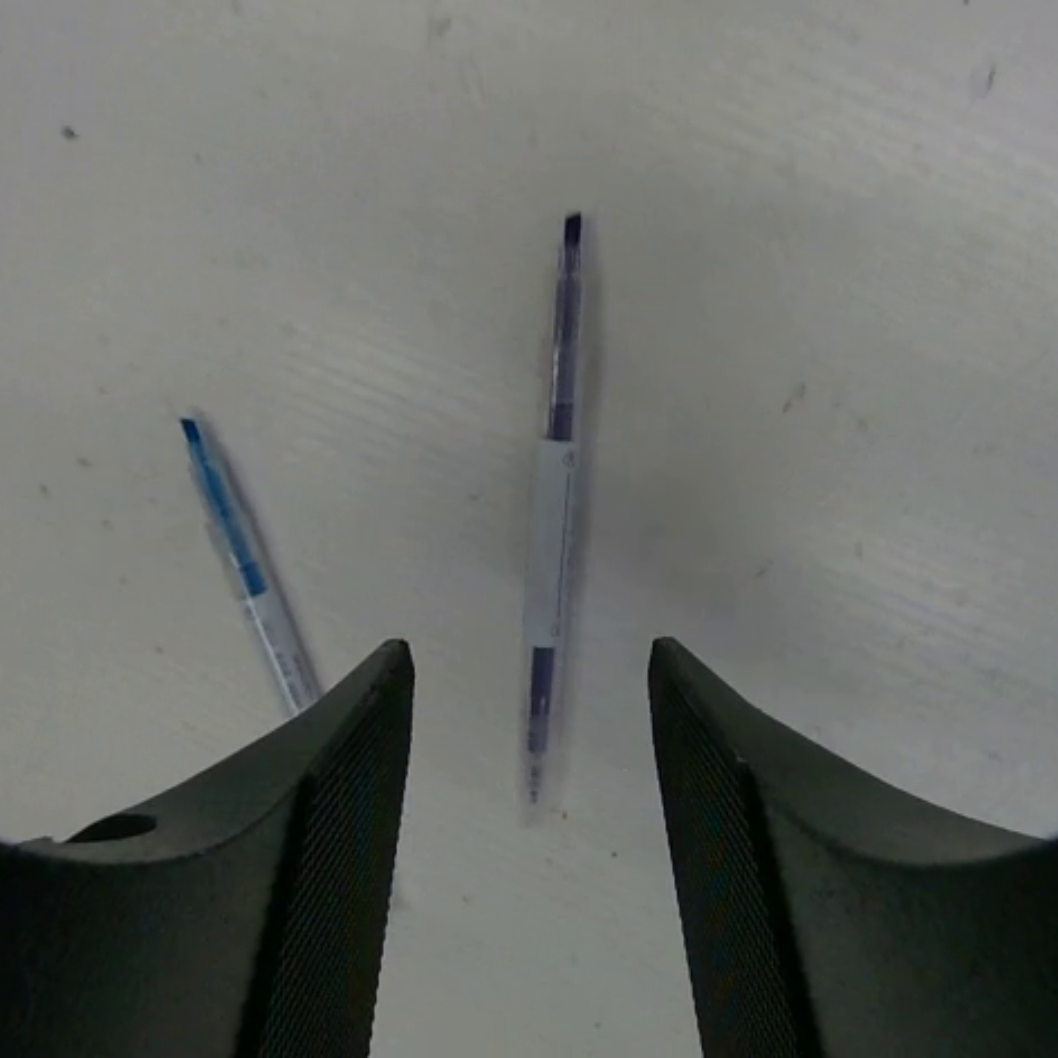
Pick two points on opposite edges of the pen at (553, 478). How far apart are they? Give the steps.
Actual size ≈ 14.1 cm
Endpoints: (536, 804), (568, 217)
Size in pixels = √((568 - 536)² + (804 - 217)²) = 588 px
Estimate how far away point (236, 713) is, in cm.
23.4
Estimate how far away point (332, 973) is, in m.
0.092
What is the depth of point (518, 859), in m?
0.232
